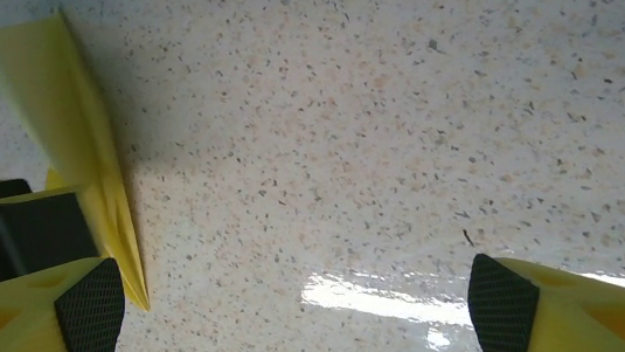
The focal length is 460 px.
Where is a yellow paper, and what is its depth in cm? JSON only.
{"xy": [33, 60], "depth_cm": 29.3}
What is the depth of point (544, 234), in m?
0.166
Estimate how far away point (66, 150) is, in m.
0.285
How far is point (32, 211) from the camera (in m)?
0.183
